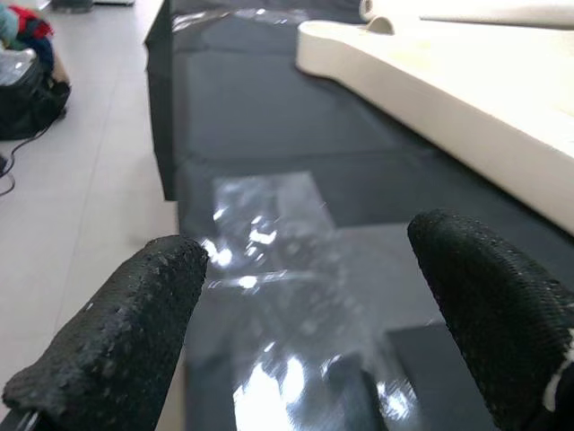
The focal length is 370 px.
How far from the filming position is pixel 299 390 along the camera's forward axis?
0.452ft

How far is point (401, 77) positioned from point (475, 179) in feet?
0.326

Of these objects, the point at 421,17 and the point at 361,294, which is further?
the point at 421,17

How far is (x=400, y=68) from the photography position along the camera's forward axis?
285 mm

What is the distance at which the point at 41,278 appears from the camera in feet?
3.032

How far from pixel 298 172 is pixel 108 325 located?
189mm

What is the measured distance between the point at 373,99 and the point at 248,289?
22.1cm

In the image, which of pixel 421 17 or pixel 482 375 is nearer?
pixel 482 375

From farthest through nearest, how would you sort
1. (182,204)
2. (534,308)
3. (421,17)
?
(421,17), (182,204), (534,308)

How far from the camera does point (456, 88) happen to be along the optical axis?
0.258 metres

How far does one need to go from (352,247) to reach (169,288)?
129mm

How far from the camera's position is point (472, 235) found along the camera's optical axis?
0.261 ft

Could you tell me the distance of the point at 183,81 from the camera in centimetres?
33.4

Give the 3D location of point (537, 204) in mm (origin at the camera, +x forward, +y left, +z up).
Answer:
(218, -147, 7)

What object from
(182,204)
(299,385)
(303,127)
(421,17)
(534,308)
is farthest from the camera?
(421,17)

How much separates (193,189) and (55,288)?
890 mm

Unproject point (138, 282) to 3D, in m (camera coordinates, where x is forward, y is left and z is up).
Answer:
(0.071, 0.030, -0.013)

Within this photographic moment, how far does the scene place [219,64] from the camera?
1.200 feet

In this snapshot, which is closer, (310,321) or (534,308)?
(534,308)

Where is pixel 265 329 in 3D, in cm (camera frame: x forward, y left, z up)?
(15.6, 1.1, -4.9)

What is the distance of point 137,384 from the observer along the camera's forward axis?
6.4 cm

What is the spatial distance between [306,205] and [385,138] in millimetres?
105

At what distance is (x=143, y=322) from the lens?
6.7 centimetres
